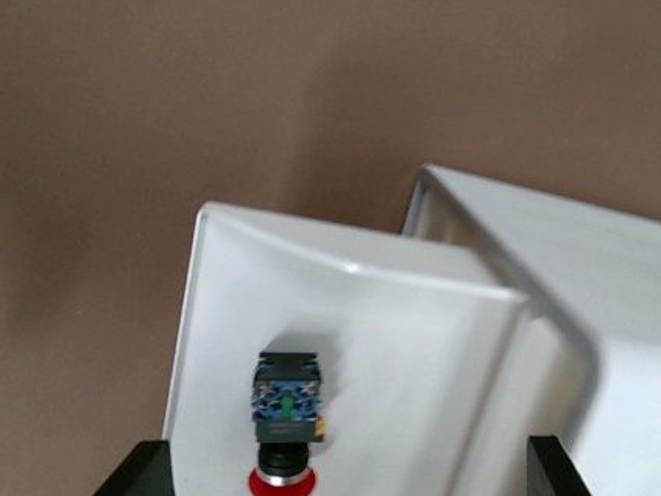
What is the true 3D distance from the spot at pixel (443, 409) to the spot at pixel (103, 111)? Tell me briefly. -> Somewhere around 29.8 cm.
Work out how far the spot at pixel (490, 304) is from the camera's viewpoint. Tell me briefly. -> Roughly 27.7 cm.
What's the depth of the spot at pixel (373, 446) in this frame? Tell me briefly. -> 35.3 cm from the camera.
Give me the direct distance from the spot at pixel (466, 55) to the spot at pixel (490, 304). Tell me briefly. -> Approximately 22.8 cm.
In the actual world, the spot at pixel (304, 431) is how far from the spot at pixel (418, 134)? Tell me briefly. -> About 24.1 cm.
